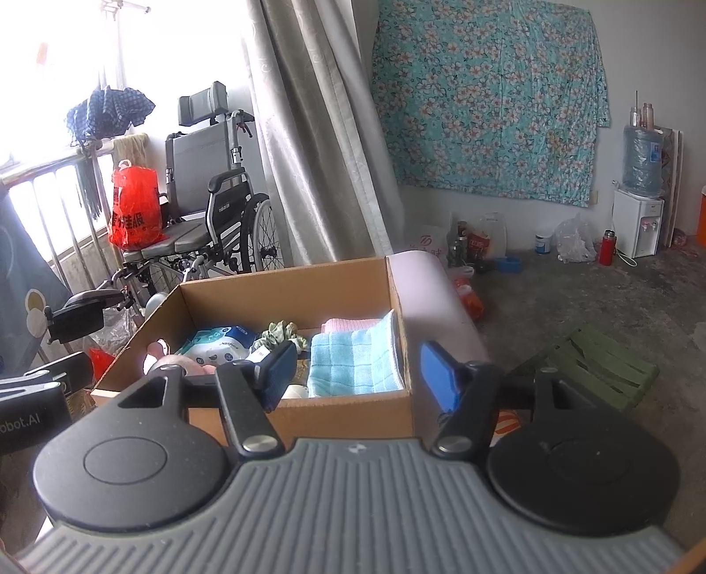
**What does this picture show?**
A robot's gripper faces an open cardboard box of soft items in a room with a wheelchair, a curtain, a water dispenser and a floral cloth on the wall.

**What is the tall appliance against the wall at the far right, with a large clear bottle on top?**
It is a water dispenser.

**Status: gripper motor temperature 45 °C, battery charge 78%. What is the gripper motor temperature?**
45 °C

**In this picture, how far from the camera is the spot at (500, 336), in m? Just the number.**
1.20

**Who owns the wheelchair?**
Can't tell from the photo.

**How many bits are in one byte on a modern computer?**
Eight bits

